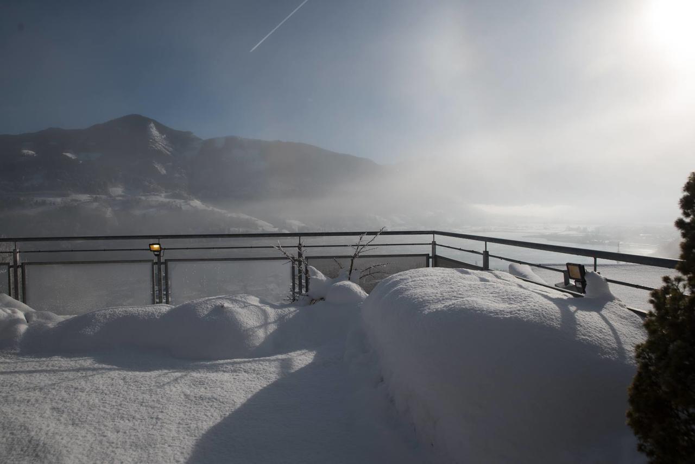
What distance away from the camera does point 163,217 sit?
169 feet

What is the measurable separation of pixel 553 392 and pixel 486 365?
0.19 metres

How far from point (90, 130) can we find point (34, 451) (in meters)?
91.8

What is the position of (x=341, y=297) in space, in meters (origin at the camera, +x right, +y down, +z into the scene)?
(-0.06, 0.63, 3.03)

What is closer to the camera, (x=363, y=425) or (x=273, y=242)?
(x=363, y=425)

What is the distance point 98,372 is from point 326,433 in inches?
61.8

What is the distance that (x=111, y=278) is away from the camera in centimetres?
387

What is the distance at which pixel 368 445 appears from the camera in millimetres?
1339

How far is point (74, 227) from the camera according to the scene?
42.0m

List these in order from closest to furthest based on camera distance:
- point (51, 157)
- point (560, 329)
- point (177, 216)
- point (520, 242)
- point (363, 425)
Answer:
point (560, 329) → point (363, 425) → point (520, 242) → point (177, 216) → point (51, 157)

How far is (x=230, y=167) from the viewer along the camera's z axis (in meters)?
62.7

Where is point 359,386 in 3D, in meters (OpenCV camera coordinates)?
(0.07, 0.86, 1.74)

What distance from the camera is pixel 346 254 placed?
4344mm

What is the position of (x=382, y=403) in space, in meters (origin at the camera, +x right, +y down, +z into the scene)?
(0.17, 0.83, 1.51)

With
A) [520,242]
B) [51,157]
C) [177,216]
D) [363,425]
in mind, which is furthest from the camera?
[51,157]

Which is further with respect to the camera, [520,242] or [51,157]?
[51,157]

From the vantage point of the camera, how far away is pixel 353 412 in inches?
61.6

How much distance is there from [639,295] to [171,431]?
351cm

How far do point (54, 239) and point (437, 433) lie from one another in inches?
181

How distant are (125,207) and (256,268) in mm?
60446

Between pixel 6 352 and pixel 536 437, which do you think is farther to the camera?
pixel 6 352

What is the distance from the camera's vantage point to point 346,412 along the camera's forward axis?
1581mm

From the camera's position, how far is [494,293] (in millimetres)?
1502
